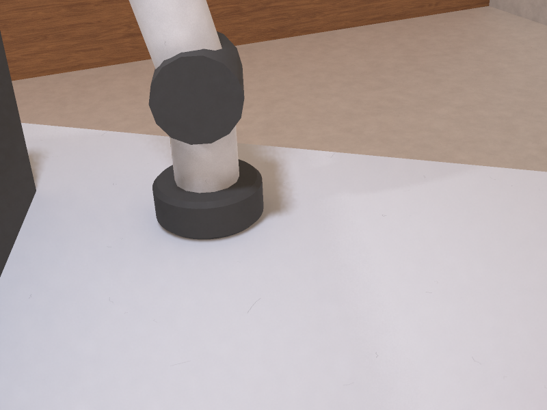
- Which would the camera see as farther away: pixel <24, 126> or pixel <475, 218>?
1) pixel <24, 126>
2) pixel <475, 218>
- 1) pixel <24, 126>
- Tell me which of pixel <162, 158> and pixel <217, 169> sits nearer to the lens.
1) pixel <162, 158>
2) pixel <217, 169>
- 2) pixel <217, 169>
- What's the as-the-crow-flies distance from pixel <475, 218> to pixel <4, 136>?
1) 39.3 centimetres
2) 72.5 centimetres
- 1) 39.3 centimetres
